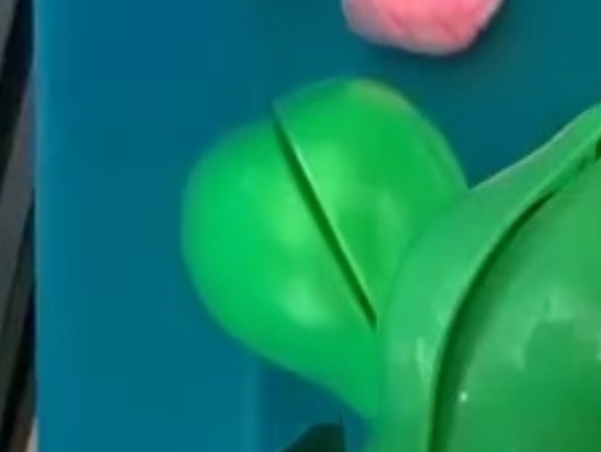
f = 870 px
The spot at (x=495, y=287) or the spot at (x=62, y=183): which one is nearer the camera? spot at (x=495, y=287)
How far does the camera sit from the spot at (x=423, y=346)? Give it in cm. Round it. Just the number. 8
How distant is the spot at (x=452, y=327) from the spot at (x=62, y=183)? Give it in cm. Round it. Just the number. 6
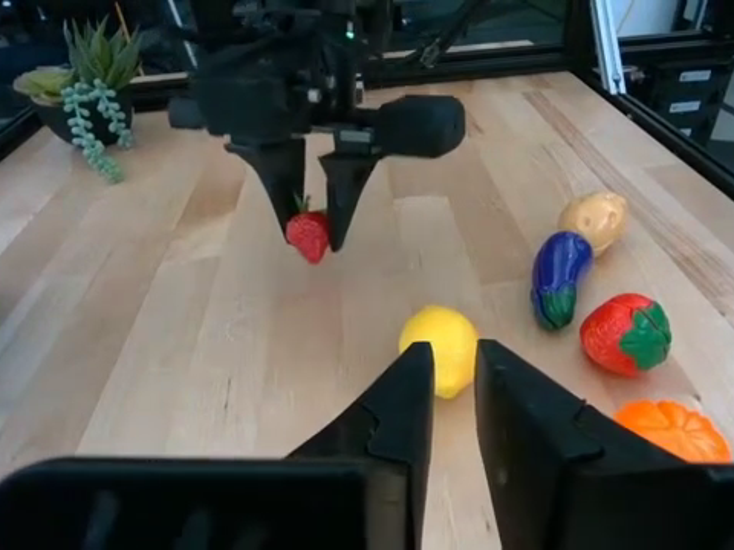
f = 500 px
The spot at (x=531, y=341) or the spot at (x=251, y=242): which one is nearer the camera? spot at (x=531, y=341)
How far does the camera sit from the spot at (x=323, y=405)? Give it in cm. Round it. Just the number. 27
How distant is the spot at (x=480, y=306) from the spot at (x=601, y=488)? Give it in cm. Round it. Just the number. 28
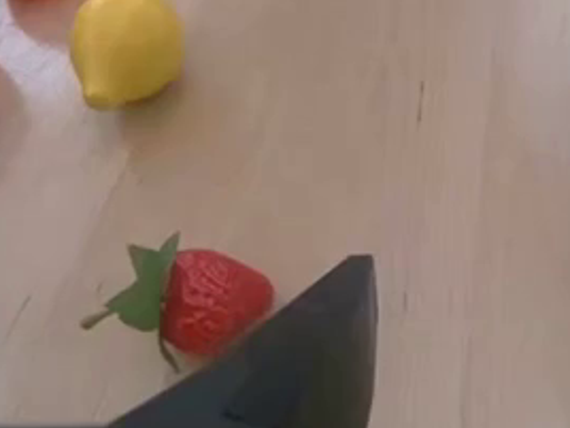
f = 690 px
The spot at (x=413, y=314) or the spot at (x=549, y=96): which one is nearer the camera? spot at (x=413, y=314)
How far does the camera sit from the spot at (x=73, y=254)? Give it in cm. Round it. Just the number. 27
How distant is the spot at (x=351, y=388) from the spot at (x=35, y=71)? Give it in cm. Round it. Just the number. 29
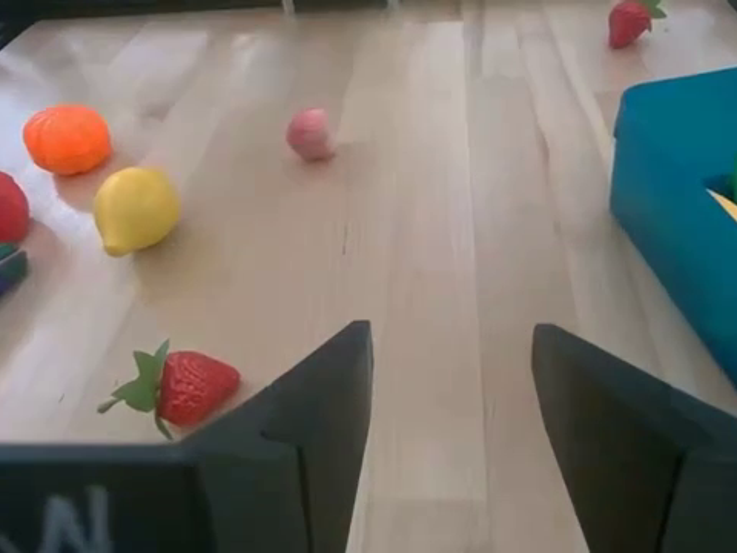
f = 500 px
The spot at (x=43, y=76) or the spot at (x=427, y=529): which one is nearer the camera? spot at (x=427, y=529)
How far does the camera sit from the spot at (x=530, y=25)? Give it in cm. Round it. Just the number. 44
How distant is the spot at (x=427, y=529) from the spot at (x=530, y=25)? Give it in cm. Round it. Just the number. 43
